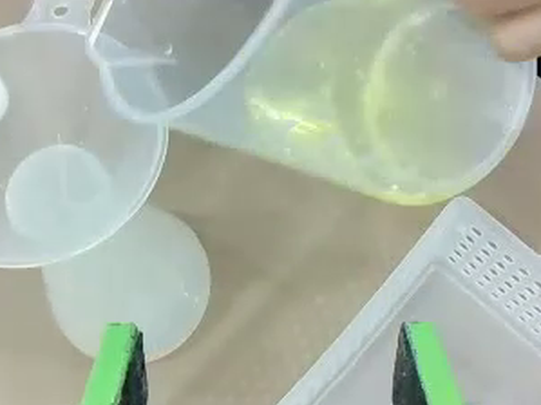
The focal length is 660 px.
Camera distance of the surface at (455, 299)? Round it. Answer: Depth: 16 inches.
Camera distance of the surface at (540, 297)? Round it. Answer: Depth: 14 inches.
Camera distance of the surface at (339, 273)? Round it. Answer: Depth: 17 inches.
Camera distance of the surface at (66, 387)? Round it. Answer: Depth: 16 inches.
Camera distance of the surface at (503, 344)? Round it. Answer: Depth: 16 inches.
